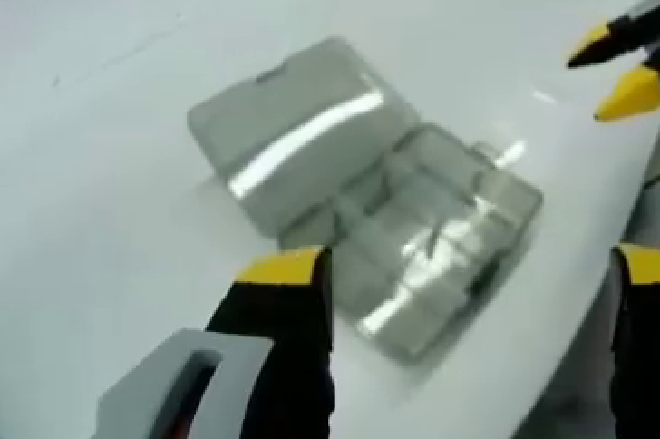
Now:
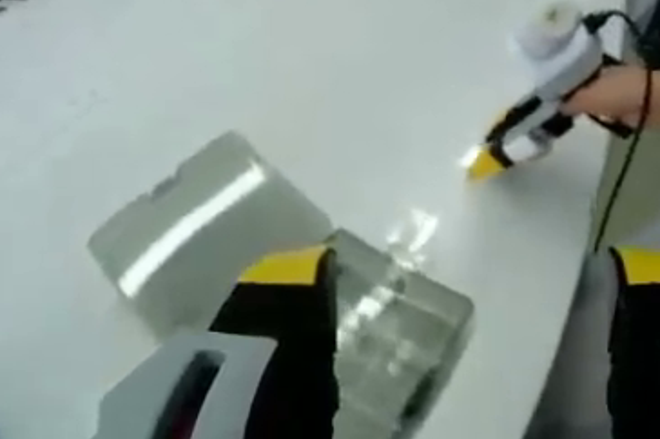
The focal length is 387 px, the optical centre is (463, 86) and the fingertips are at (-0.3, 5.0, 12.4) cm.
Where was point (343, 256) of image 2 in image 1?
[427, 153]
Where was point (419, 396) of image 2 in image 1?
[487, 275]
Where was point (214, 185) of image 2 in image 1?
[318, 79]
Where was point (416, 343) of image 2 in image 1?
[484, 237]
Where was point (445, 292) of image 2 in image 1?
[518, 186]
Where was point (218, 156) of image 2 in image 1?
[322, 55]
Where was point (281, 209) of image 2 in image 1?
[379, 102]
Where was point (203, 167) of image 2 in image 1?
[308, 63]
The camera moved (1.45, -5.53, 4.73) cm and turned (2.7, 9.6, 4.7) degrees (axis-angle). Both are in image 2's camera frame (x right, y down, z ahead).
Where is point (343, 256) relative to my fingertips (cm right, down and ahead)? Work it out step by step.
In image 1: (427, 153)
Lens distortion: too large to triangulate
Estimated depth ≈ 24.6 cm
Right of the camera ≈ -8.5 cm
Down from the camera ≈ 12.1 cm
Offset = (right, down, depth) − fingertips = (-8.5, 12.1, 24.6) − (-0.3, 5.0, 12.4) = (-8.2, 7.1, 12.2) cm
Between the fingers? no
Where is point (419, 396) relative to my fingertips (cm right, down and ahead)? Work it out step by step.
In image 1: (487, 275)
Lens distortion: too large to triangulate
Estimated depth ≈ 17.8 cm
Right of the camera ≈ -2.7 cm
Down from the camera ≈ 18.9 cm
Offset = (right, down, depth) − fingertips = (-2.7, 18.9, 17.8) − (-0.3, 5.0, 12.4) = (-2.4, 13.9, 5.4) cm
Between the fingers? no
